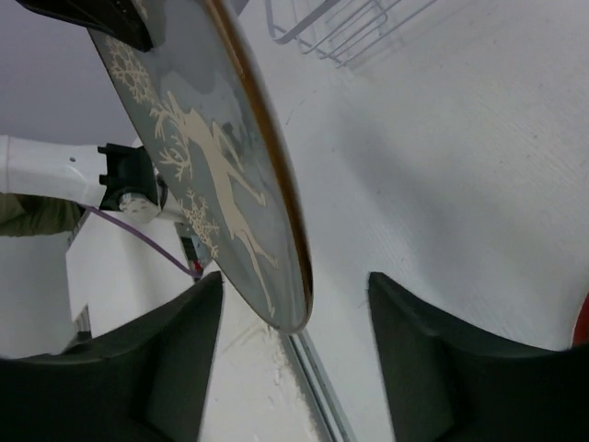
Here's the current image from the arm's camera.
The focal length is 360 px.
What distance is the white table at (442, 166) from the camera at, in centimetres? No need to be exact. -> about 34 cm
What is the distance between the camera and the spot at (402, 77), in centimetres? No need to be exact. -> about 39 cm
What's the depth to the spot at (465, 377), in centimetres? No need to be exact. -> about 6 cm
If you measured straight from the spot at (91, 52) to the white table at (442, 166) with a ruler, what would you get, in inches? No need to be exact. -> about 24 in
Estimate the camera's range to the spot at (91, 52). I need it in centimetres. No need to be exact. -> about 62 cm
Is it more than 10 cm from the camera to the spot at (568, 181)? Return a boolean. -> true
